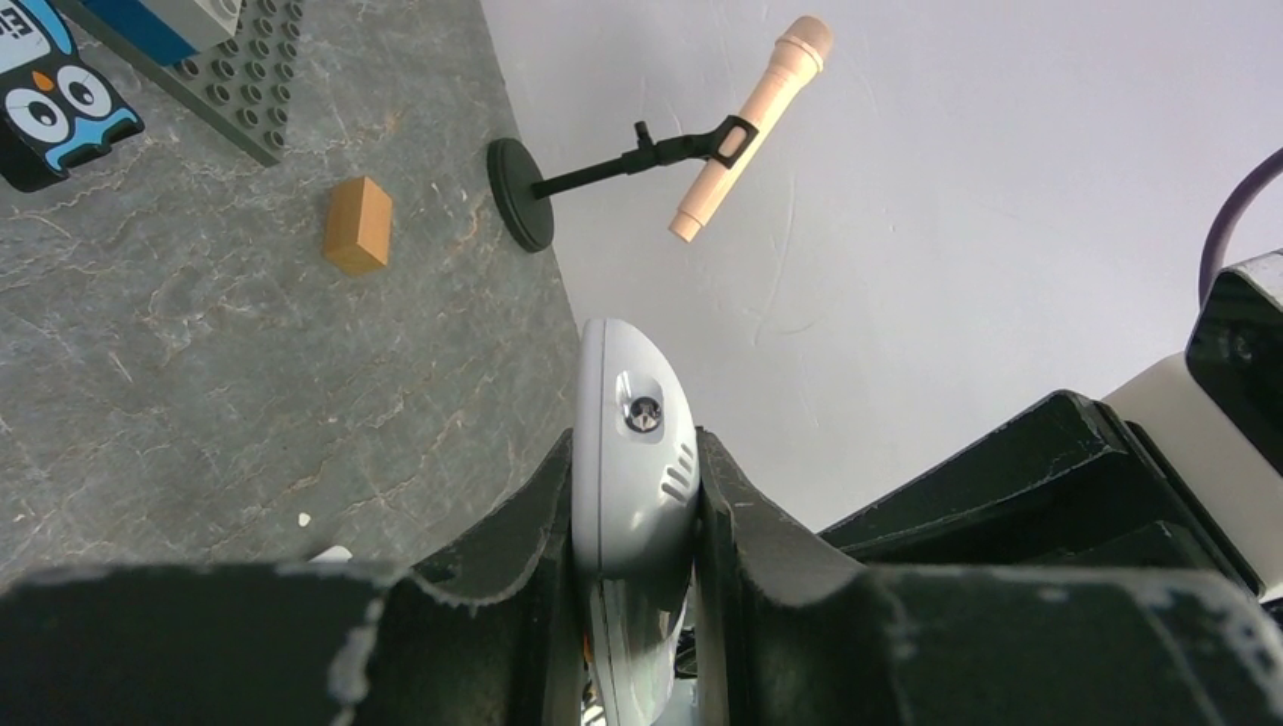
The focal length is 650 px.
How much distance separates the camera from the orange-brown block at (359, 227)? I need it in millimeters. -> The orange-brown block at (359, 227) sits about 359mm away.
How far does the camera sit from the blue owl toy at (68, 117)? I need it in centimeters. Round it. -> The depth is 22cm.
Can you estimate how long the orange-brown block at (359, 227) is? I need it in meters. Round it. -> Estimated 0.06m.
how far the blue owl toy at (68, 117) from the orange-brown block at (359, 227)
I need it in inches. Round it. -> The distance is about 6in.
